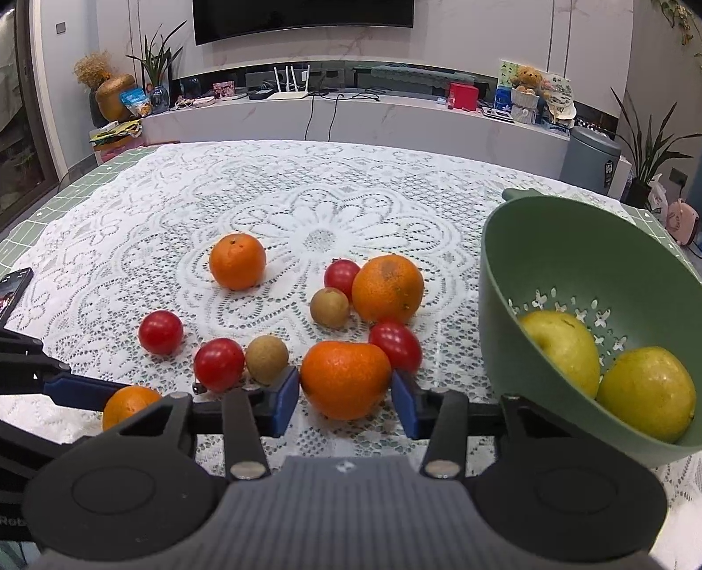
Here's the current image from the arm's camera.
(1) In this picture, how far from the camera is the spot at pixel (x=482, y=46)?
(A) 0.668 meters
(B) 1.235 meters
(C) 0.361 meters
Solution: (B)
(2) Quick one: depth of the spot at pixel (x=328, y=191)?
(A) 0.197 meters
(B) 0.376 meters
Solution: (B)
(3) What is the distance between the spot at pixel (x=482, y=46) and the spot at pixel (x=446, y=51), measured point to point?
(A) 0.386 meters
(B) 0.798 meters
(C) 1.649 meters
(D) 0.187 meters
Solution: (D)
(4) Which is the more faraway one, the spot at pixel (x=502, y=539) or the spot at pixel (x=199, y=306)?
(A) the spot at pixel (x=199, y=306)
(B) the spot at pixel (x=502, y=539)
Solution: (A)
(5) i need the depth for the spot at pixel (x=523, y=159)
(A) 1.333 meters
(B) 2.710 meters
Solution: (A)
